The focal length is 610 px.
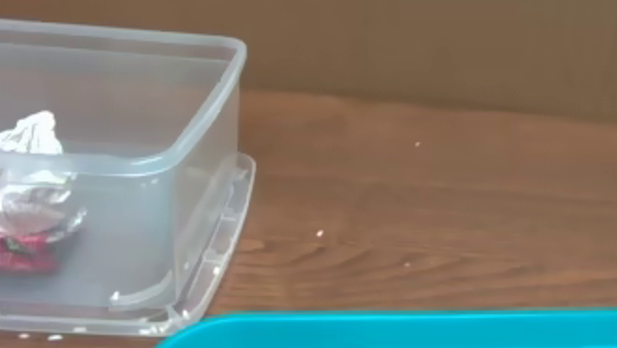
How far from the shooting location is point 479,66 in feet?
1.907

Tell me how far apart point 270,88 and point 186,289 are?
0.312 meters

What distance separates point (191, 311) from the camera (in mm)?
345

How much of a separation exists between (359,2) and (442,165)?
7.18 inches

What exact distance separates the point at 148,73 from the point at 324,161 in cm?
14.8

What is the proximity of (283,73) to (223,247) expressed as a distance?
0.272 metres

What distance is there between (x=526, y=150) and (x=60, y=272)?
0.379m

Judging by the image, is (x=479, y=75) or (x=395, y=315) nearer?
(x=395, y=315)

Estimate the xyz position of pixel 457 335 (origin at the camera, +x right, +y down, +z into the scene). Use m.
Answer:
(0.081, 0.088, 0.321)

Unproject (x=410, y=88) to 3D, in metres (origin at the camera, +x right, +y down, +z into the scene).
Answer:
(0.104, -0.086, 0.607)

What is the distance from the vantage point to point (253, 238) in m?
0.409

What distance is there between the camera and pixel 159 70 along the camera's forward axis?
44.8cm

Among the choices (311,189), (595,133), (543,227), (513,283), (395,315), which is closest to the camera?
(395,315)

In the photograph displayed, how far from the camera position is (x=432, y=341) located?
32.0 cm

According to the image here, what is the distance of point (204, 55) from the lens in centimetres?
43.4

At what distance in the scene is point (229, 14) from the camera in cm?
60.0

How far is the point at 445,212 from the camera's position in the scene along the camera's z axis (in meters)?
0.438

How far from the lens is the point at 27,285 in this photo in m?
0.339

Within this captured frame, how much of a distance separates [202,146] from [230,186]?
127 mm

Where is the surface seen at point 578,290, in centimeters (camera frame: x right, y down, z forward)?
(16.9, 7.4, 36.0)

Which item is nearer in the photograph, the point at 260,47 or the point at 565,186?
the point at 565,186

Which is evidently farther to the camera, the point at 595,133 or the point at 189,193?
the point at 595,133

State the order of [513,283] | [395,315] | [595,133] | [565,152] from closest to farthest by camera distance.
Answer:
[395,315] < [513,283] < [565,152] < [595,133]
